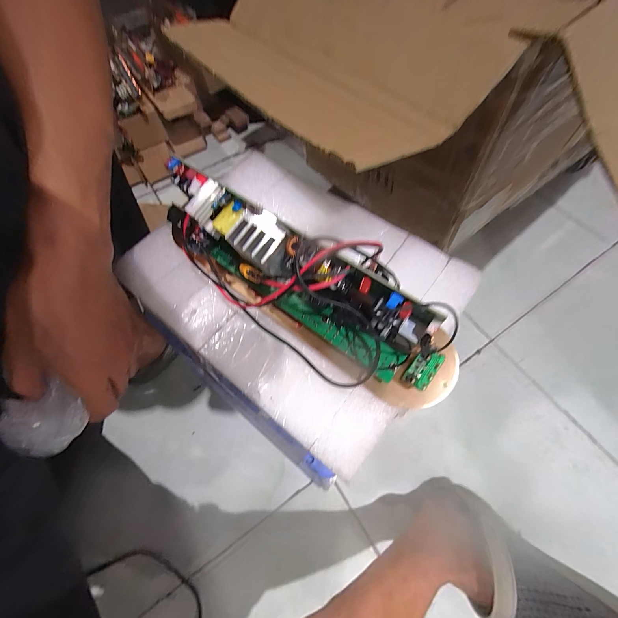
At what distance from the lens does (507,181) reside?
42.9 cm

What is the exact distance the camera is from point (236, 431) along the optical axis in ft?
1.684

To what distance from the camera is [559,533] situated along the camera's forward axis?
42.5cm

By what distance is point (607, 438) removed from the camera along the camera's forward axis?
487mm

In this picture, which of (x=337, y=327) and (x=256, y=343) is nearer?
(x=337, y=327)

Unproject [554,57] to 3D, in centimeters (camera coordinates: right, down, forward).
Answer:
(22.4, -22.9, 26.1)

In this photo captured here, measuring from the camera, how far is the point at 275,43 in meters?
0.362

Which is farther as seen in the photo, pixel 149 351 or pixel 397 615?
pixel 149 351

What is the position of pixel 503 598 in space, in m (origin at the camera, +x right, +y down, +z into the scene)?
(0.194, 0.288, 0.286)

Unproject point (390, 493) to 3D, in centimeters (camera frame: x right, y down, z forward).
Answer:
(13.3, 30.0, 46.8)

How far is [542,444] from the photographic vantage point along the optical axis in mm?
482

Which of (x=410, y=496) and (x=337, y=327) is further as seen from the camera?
(x=410, y=496)

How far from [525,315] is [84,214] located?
0.717 m

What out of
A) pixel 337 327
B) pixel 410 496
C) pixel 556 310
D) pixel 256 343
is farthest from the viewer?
pixel 556 310

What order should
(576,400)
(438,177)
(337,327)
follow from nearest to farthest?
(337,327) < (438,177) < (576,400)

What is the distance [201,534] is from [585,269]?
0.895 m

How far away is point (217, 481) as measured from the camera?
485mm

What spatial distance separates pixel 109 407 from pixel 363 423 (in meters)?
0.210

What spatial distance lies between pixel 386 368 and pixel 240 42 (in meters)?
0.506

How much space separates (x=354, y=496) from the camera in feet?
1.531

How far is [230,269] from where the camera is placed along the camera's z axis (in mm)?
255

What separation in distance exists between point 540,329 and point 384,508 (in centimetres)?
45.3

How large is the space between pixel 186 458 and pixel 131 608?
196 millimetres
